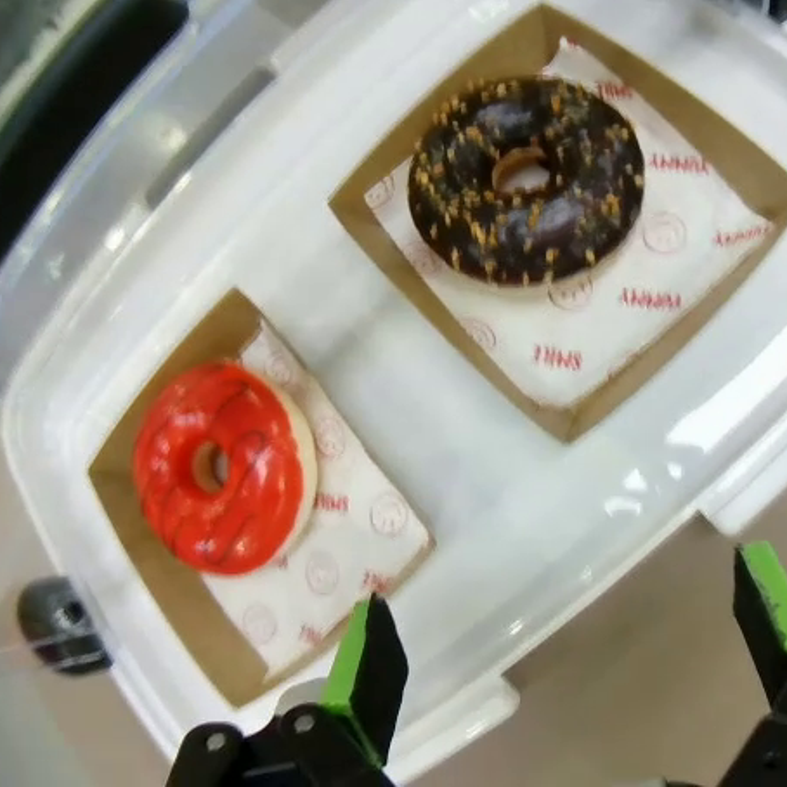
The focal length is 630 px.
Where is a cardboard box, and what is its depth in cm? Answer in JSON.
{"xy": [526, 45], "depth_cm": 25.6}
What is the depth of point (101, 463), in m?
0.264
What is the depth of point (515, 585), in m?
0.235
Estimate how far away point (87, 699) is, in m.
0.247
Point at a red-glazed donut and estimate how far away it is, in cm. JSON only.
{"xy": [229, 517], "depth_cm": 23.7}
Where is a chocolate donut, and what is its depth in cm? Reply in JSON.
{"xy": [545, 233], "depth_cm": 22.9}
